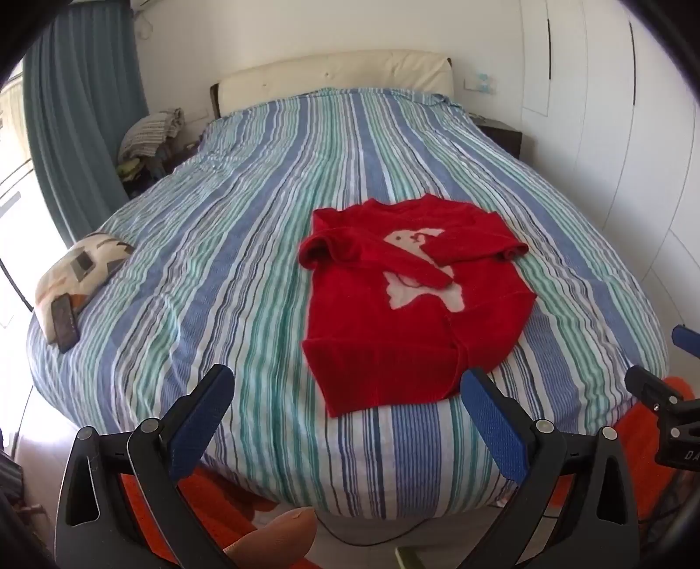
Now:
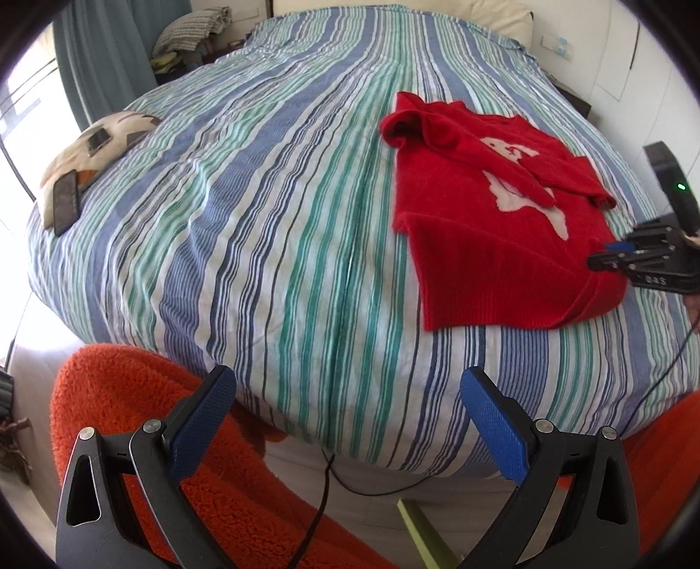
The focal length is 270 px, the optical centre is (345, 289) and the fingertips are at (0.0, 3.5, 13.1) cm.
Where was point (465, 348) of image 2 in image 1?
[363, 425]
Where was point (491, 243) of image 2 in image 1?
[370, 349]
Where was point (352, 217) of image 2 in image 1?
[278, 343]
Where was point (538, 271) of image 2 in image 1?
[416, 358]
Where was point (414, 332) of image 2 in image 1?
[324, 420]
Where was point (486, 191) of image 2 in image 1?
[382, 294]
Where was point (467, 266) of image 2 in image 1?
[352, 370]
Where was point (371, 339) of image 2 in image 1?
[296, 428]
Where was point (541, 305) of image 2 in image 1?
[422, 385]
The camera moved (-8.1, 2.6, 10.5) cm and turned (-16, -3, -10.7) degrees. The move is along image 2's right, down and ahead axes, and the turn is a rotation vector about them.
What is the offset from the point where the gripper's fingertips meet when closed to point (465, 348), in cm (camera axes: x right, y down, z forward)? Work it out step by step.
In image 1: (363, 425)
Lens distortion: too large to triangulate
Depth ≈ 19.4 cm
Right of the camera ≈ 9.4 cm
Down from the camera ≈ 4.6 cm
Offset = (right, down, depth) - fingertips = (9.4, 4.6, 19.4) - (0.0, 3.5, 13.1) = (9.4, 1.1, 6.3) cm
Between the fingers? no
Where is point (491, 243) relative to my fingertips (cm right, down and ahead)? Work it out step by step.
In image 1: (370, 349)
Lens distortion: too large to triangulate
Depth ≈ 19.3 cm
Right of the camera ≈ 11.8 cm
Down from the camera ≈ -3.7 cm
Offset = (right, down, depth) - fingertips = (11.8, -3.7, 19.3) - (0.0, 3.5, 13.1) = (11.8, -7.2, 6.2) cm
Between the fingers? no
